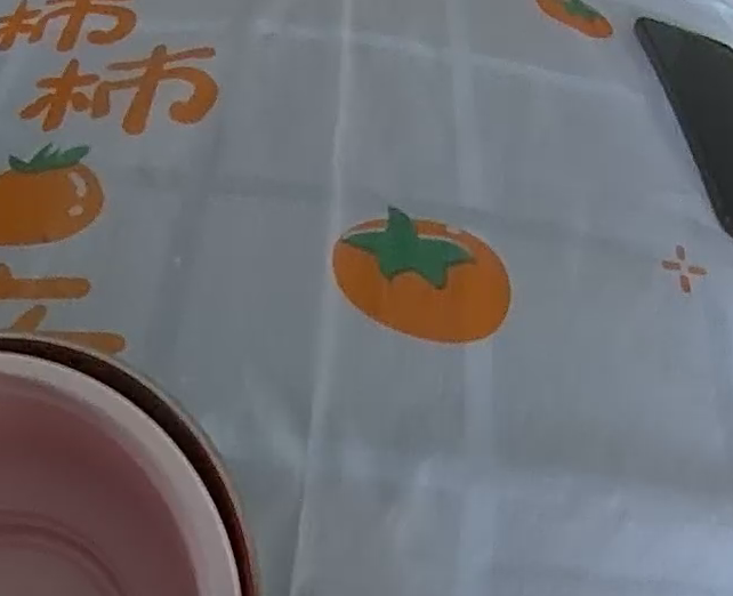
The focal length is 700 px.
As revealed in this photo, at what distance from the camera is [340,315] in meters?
0.234

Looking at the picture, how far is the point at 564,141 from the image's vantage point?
0.305 m

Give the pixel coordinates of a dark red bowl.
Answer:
(227,494)

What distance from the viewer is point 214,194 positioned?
0.257m

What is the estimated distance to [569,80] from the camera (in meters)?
0.334

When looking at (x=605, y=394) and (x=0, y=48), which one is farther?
(x=0, y=48)

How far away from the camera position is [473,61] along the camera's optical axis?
32.9 centimetres

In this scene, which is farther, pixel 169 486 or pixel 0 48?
pixel 0 48

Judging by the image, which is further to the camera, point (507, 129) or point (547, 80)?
point (547, 80)

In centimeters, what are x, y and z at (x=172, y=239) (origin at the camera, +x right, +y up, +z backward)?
(-6.8, 2.2, -24.3)

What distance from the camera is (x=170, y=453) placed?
12.3cm

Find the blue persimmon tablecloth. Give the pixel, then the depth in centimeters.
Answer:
[444, 470], 20.8 centimeters

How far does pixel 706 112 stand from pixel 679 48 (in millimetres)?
58

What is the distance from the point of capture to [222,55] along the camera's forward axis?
307mm

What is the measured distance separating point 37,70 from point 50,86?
0.056 ft

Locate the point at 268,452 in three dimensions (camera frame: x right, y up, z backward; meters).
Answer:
(-0.029, -0.046, -0.203)

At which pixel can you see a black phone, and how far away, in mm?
(729, 133), 329 mm

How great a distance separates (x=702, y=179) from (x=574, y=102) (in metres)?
0.071

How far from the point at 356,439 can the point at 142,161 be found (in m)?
0.139

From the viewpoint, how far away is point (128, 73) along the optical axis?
0.295m
